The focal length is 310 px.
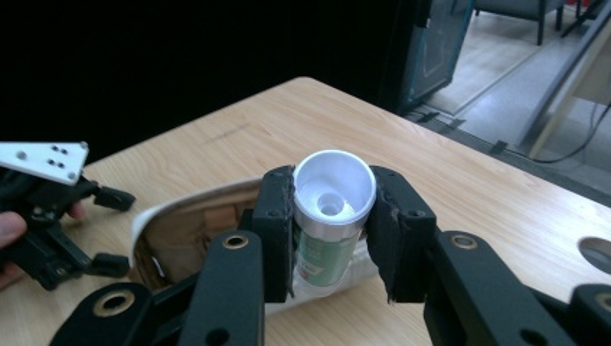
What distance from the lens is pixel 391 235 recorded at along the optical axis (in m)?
0.080

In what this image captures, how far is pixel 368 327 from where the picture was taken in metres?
0.276

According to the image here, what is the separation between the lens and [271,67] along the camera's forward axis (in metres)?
1.317

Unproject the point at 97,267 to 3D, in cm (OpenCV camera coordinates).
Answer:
(-18.9, 8.6, 28.2)

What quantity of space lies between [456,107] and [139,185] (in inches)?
71.73

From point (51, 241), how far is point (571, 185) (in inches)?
67.10

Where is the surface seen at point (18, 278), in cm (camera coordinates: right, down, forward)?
(-29.2, 10.8, 31.7)

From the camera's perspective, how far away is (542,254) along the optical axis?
330 mm

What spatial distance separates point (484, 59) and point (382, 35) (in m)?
1.480

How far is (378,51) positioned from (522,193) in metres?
1.088

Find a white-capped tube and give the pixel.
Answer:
(330, 216)

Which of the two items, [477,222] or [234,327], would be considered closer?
[234,327]

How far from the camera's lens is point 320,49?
142.6 centimetres

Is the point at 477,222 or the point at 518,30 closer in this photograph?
the point at 477,222

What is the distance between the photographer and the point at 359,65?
4.631ft

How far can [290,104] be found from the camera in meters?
0.575

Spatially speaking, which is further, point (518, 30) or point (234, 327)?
point (518, 30)

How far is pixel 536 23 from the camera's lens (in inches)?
116.10
